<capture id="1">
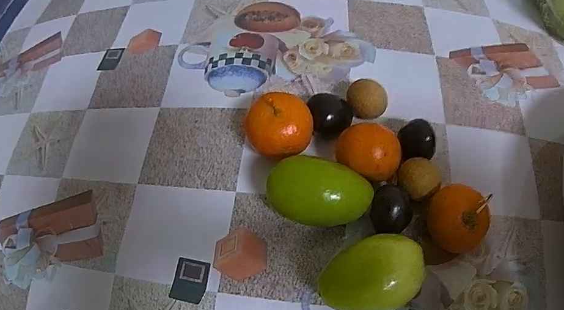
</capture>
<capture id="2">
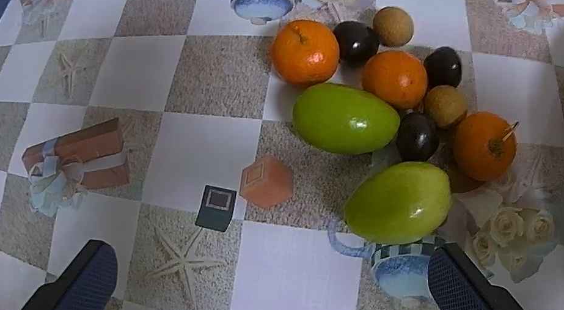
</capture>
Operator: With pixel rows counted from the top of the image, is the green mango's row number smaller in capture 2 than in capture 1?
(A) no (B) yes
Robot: B
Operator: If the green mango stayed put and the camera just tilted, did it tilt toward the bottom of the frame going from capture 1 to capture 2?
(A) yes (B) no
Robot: A
